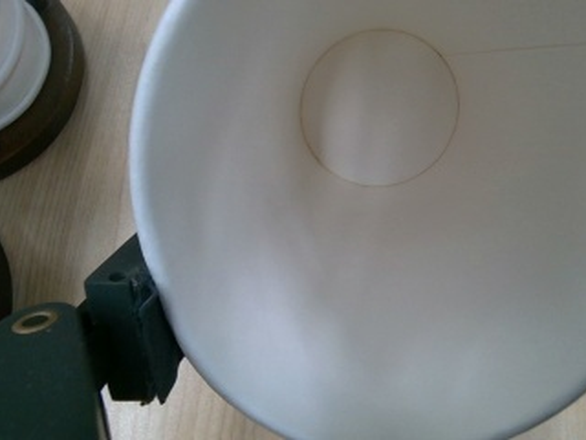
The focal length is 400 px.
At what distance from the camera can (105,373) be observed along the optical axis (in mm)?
69

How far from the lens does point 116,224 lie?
16.9 cm

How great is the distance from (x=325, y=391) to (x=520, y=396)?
0.122ft

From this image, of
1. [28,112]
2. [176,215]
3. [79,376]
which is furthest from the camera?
[28,112]

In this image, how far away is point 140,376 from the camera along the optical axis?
2.73 inches

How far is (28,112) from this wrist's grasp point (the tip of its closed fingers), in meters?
0.14

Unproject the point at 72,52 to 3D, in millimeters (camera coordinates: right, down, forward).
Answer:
(-92, -71, 174)

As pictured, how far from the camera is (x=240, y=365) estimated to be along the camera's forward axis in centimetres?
7.9

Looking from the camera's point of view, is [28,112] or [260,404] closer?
[260,404]

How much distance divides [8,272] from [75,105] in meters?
0.07

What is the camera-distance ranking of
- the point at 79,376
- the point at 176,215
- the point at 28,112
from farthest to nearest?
the point at 28,112
the point at 176,215
the point at 79,376

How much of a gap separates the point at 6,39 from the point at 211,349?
5.54 inches

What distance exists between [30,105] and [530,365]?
191 mm

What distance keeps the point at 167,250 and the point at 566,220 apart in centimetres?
7.7

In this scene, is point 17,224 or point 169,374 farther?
point 17,224

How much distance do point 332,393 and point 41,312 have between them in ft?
0.18

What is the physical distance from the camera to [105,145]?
175mm

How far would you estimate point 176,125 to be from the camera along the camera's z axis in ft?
0.23

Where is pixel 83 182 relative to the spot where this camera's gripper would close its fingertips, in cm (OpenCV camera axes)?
(-10.5, -2.3, 6.0)

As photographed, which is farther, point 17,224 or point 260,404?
point 17,224

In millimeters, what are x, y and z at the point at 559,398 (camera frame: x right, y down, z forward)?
(47, 32, 67)

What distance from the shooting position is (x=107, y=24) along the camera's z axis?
0.612 feet

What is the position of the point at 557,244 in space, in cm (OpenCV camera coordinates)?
(5.3, 0.5, 7.5)

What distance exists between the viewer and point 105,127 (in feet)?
0.58

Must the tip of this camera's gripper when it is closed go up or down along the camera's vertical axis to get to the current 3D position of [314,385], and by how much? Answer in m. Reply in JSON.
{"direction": "down", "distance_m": 0.026}

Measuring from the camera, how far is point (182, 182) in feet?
0.24

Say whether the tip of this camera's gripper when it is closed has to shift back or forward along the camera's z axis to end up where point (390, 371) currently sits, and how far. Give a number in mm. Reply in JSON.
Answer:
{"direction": "back", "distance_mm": 30}
